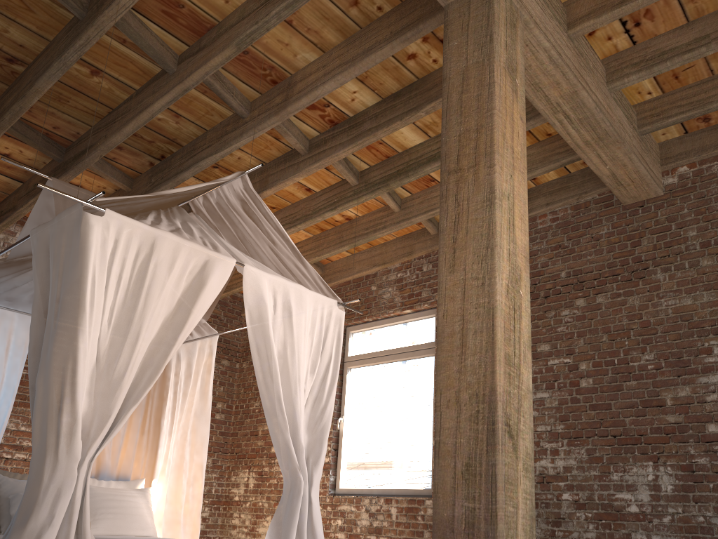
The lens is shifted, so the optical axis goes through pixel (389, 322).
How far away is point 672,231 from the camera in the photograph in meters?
4.70

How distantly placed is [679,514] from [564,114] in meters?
2.75

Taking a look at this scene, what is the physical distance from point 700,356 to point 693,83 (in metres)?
1.88

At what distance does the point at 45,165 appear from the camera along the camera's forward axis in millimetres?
5223

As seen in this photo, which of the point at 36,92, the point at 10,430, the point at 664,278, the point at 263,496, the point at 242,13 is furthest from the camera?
the point at 263,496

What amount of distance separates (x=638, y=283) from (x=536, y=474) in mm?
1686

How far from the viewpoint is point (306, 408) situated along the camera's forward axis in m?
3.92

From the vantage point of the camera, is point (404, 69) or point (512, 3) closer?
point (512, 3)

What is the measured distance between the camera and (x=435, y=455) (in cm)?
239

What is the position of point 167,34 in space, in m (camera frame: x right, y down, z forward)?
(-1.40, -1.80, 3.86)

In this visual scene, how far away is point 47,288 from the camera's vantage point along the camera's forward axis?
10.2 feet

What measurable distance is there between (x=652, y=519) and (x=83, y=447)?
3618 mm

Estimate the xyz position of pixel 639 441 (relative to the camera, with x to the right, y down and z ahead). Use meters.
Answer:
(1.81, 0.85, 4.46)

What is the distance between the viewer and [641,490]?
4.37 metres

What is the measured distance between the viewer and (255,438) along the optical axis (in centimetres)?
722

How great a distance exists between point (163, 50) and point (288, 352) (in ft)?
6.81

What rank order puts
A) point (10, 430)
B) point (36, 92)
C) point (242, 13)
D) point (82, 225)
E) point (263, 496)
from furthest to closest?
1. point (263, 496)
2. point (10, 430)
3. point (36, 92)
4. point (242, 13)
5. point (82, 225)

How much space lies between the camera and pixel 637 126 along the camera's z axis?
439 cm

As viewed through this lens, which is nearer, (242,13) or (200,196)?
(242,13)

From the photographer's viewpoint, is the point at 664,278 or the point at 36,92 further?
the point at 664,278

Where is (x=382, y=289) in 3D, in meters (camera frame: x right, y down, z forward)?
(-0.08, -0.35, 6.51)

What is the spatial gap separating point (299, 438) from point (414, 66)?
2.54m

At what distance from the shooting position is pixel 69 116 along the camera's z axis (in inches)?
182
